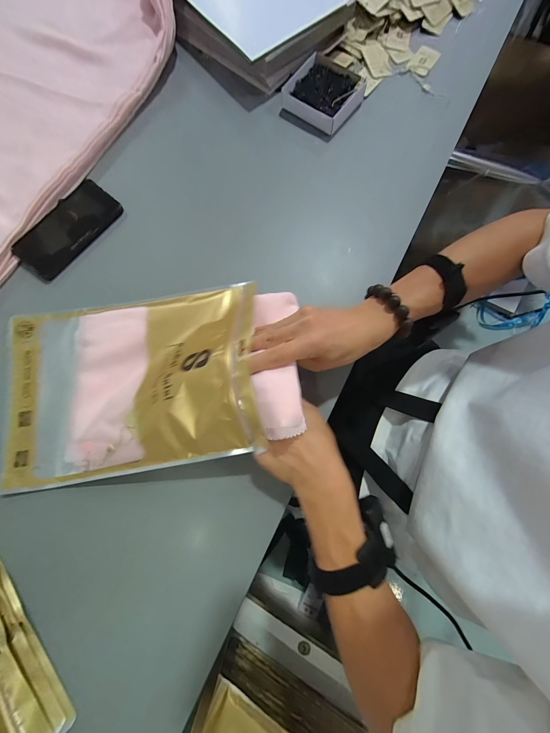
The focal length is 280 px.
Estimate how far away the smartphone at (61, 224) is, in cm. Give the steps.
Opposite edges: (27, 269), (106, 192)
Physical span across the line of sight: about 17.2 cm
Span in the image = sqrt((106 - 27)^2 + (269 - 192)^2) = 110 px
Distance = focal length * physical span / span in the image = 280 * 17.2 / 110 = 43.8 cm
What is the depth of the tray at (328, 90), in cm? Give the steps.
Opposite edges: (292, 76), (353, 112)
Physical span across the line of sight: about 11.8 cm
Span in the image = sqrt((353 - 292)^2 + (112 - 76)^2) = 71 px
Distance = focal length * physical span / span in the image = 280 * 11.8 / 71 = 46.5 cm
